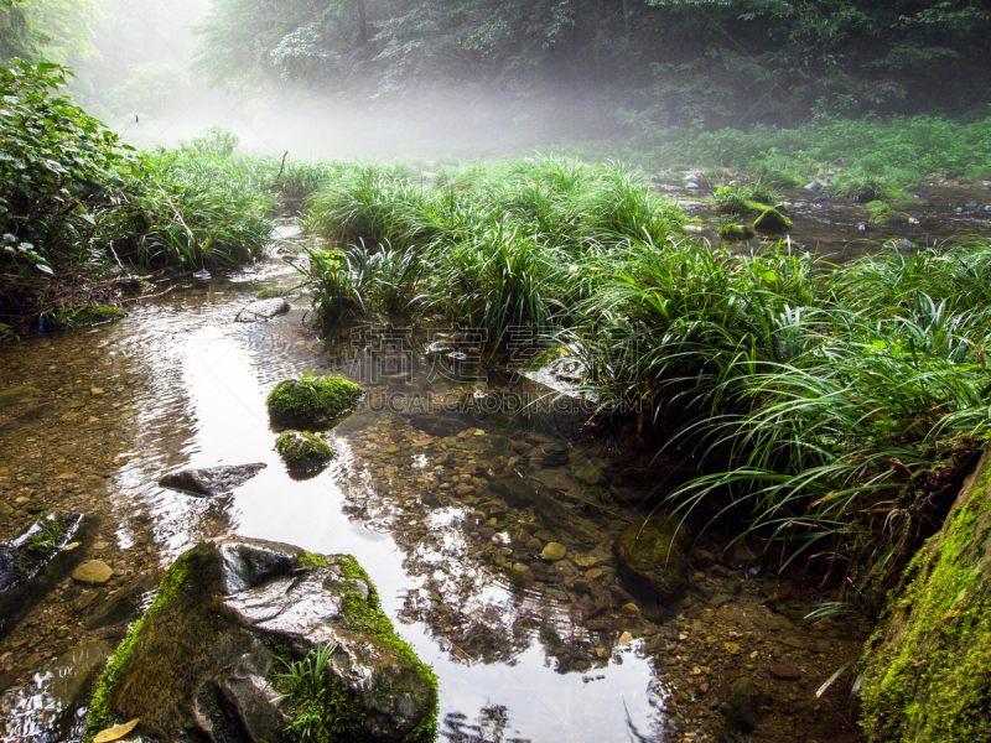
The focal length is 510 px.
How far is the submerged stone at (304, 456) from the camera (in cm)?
272.3
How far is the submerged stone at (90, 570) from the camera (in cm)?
194.0
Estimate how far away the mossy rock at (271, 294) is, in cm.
524.0
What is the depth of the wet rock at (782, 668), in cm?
160.8
